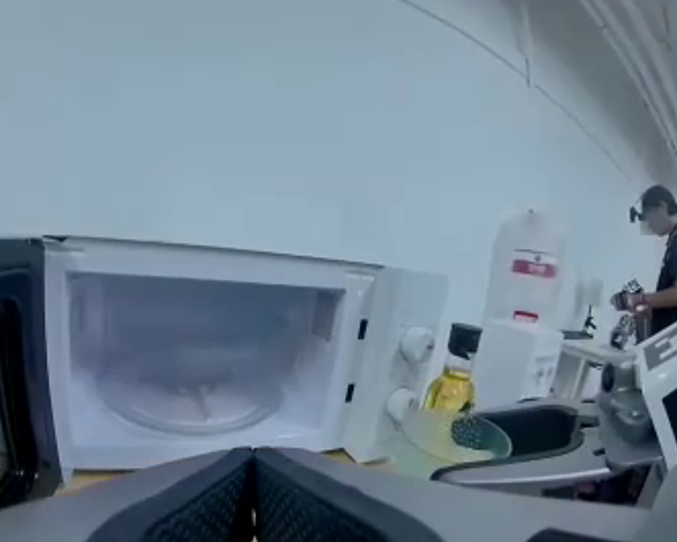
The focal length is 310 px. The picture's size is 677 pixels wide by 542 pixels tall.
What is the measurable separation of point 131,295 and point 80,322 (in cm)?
11.0

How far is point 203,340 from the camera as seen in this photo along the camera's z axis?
508mm

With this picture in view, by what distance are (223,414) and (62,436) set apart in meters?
0.183

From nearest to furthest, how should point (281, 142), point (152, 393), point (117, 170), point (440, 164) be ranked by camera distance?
point (152, 393) < point (117, 170) < point (281, 142) < point (440, 164)

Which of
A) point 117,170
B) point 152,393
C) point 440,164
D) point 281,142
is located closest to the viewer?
point 152,393

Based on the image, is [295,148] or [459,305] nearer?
[295,148]

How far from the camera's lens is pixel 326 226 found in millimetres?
1017

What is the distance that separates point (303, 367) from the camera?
0.389m

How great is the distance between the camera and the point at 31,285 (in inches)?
5.84

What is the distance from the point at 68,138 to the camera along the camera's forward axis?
2.011 ft

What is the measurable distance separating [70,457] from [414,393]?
37.5cm

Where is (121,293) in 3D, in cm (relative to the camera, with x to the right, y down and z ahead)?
(-35.0, 3.2, 41.9)

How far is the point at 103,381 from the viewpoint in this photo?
310mm

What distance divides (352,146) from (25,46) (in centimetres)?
109.8

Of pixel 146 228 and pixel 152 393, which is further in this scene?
pixel 146 228

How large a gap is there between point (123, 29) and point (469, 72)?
4.578 feet

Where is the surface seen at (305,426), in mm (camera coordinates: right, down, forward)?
(-32, 185, 343)

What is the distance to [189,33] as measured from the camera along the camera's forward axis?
75.5 centimetres

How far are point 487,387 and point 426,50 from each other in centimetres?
143.7

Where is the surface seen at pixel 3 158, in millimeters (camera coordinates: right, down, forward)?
(-893, -356, 515)

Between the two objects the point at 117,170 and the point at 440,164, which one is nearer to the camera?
the point at 117,170

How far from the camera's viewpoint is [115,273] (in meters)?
0.210

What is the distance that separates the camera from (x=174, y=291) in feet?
1.565
